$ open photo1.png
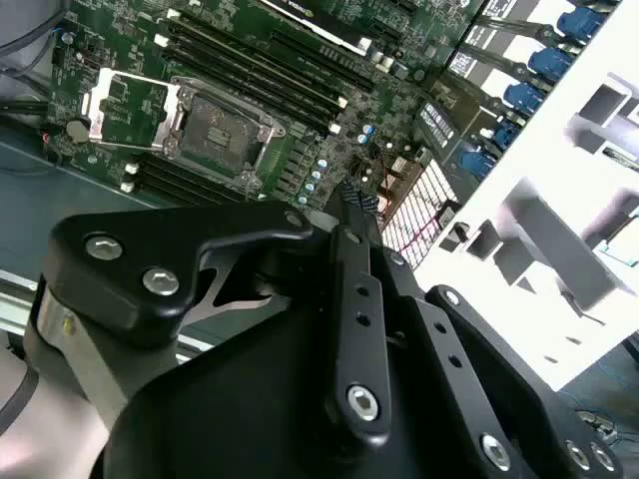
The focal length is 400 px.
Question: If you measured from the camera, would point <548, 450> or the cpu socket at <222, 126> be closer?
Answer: point <548, 450>

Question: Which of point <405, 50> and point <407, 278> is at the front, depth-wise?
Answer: point <407, 278>

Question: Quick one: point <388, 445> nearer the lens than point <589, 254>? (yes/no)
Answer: yes

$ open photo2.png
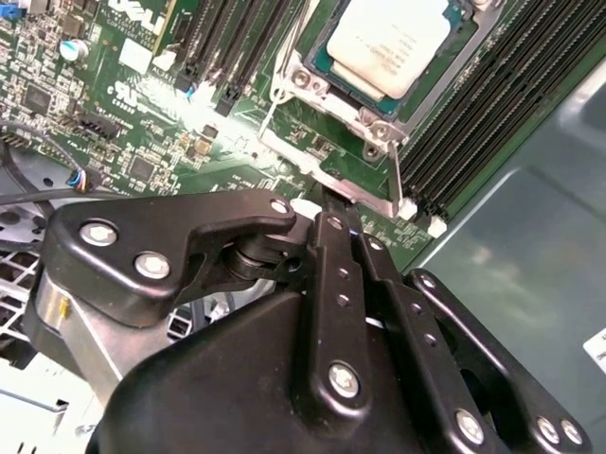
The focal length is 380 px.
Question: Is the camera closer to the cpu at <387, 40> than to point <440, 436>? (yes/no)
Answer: no

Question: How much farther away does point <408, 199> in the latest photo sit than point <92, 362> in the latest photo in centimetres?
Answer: 12.8 cm

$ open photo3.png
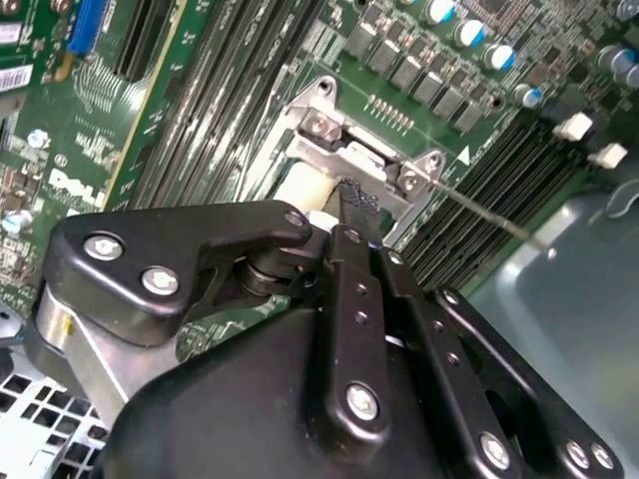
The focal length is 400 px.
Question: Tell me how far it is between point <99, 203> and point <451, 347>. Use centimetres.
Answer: 16.7 cm

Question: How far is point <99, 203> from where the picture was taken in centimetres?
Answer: 18.3 cm

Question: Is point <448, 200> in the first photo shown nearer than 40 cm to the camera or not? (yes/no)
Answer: yes

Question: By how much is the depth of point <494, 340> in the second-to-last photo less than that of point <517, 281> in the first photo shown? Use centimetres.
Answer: 28.4 cm

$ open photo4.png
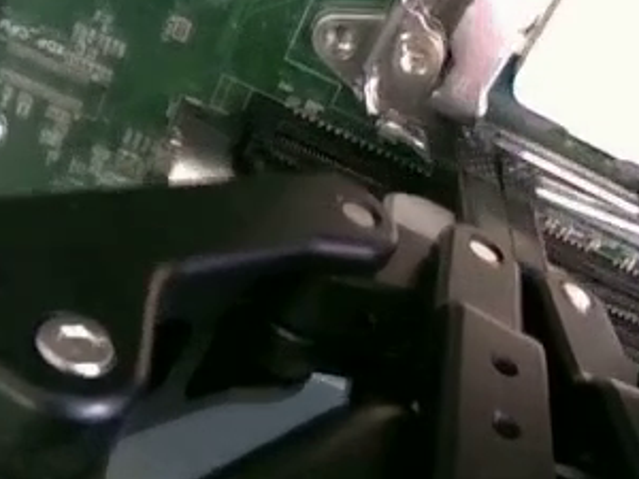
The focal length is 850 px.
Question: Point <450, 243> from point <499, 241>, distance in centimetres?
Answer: 1.1 cm

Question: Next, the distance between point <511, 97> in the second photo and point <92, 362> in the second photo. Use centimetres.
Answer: 19.8 cm

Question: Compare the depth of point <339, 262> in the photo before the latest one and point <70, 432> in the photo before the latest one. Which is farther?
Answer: point <70, 432> in the photo before the latest one

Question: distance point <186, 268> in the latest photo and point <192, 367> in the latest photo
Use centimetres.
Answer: 1.6 cm

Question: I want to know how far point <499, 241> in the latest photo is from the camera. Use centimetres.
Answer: 12.1 cm

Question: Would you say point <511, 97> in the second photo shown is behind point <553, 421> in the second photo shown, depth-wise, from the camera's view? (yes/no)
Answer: yes

